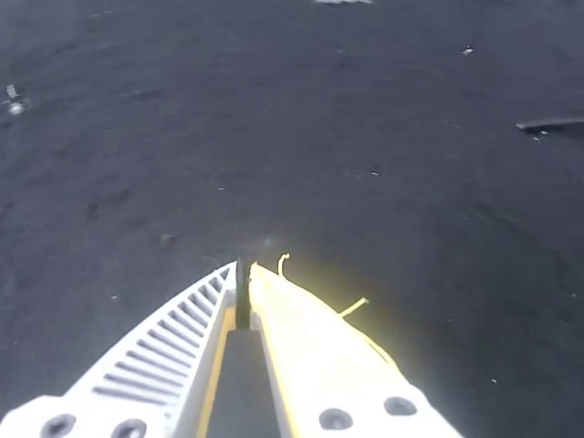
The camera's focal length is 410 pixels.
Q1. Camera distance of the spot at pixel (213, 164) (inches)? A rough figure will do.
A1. 8 in.

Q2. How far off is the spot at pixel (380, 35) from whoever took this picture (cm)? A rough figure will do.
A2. 24 cm.

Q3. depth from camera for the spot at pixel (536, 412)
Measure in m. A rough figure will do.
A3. 0.15 m.

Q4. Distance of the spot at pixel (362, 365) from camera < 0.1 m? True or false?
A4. True.

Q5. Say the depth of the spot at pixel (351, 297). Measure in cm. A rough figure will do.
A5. 17 cm.

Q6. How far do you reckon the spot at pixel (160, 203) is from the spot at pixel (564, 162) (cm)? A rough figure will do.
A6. 19 cm.

